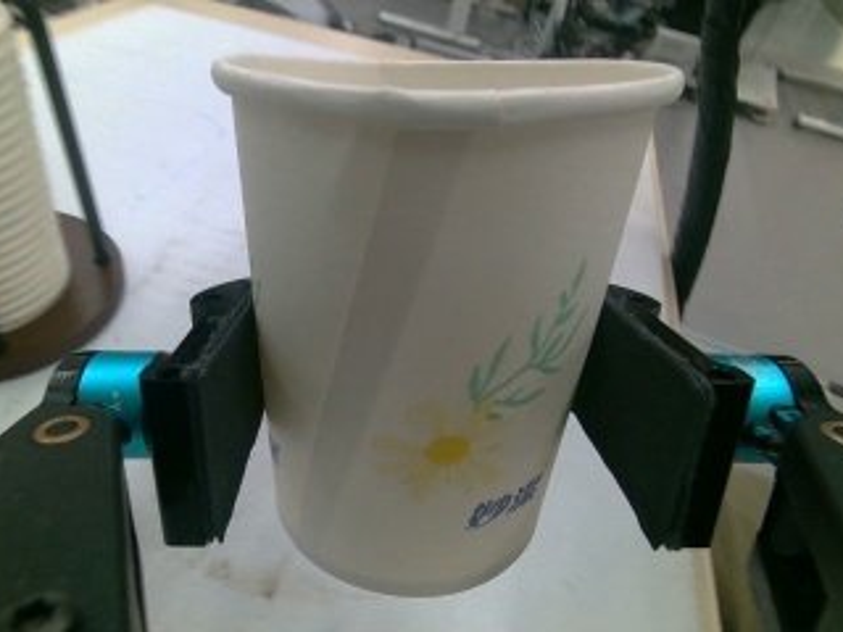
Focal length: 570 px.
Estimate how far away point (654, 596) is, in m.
0.201
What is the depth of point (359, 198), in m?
0.067
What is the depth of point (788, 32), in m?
3.434
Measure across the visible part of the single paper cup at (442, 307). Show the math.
Physical span ≈ 8.7 cm
Edge pixels: (438, 594), (446, 62)
Apparent span = sqrt((446 - 438)^2 + (594 - 62)^2) = 532 px
